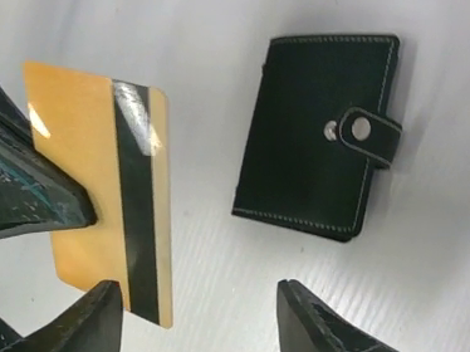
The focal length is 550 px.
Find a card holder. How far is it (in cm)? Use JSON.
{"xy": [322, 138], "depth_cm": 28.5}
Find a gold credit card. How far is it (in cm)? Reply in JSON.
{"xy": [97, 116], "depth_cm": 16.0}
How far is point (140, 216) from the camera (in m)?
0.17
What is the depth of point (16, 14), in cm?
48.2
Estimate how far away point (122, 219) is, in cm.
17.3
